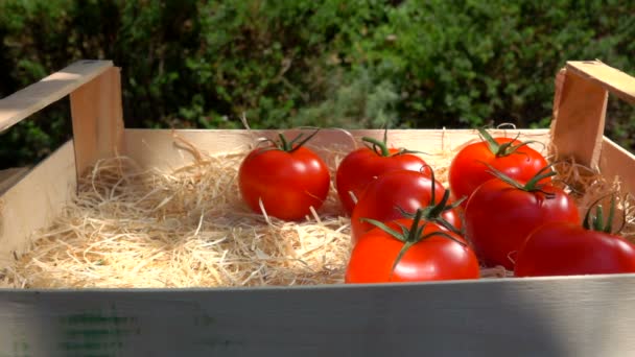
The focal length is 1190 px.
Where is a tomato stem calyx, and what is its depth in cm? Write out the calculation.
Location: (410, 234)
Endpoints: (361, 219), (464, 242)
Span in pixels = √((464 − 361)² + (242 − 219)²) = 106 px
Physical span ≈ 5.9 cm
Depth = focal length × physical span / span in pixels = 1190 × 5.9 / 106 = 66.2 cm
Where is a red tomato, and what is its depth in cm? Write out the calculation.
Location: (414, 259)
Endpoints: (350, 258), (475, 256)
Span in pixels = √((475 − 350)² + (258 − 256)²) = 125 px
Physical span ≈ 7.0 cm
Depth = focal length × physical span / span in pixels = 1190 × 7.0 / 125 = 66.6 cm
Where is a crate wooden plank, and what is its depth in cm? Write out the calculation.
Location: (325, 141)
Endpoints: (127, 147), (547, 135)
Span in pixels = √((547 − 127)² + (147 − 135)²) = 420 px
Physical span ≈ 34.4 cm
Depth = focal length × physical span / span in pixels = 1190 × 34.4 / 420 = 97.5 cm
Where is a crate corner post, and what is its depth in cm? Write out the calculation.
Location: (97, 119)
Endpoints: (78, 177), (111, 64)
Span in pixels = √((111 − 78)² + (177 − 64)²) = 118 px
Physical span ≈ 9.5 cm
Depth = focal length × physical span / span in pixels = 1190 × 9.5 / 118 = 95.8 cm
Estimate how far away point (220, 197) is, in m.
0.91
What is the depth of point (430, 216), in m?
0.69
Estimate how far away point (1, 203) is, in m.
0.77
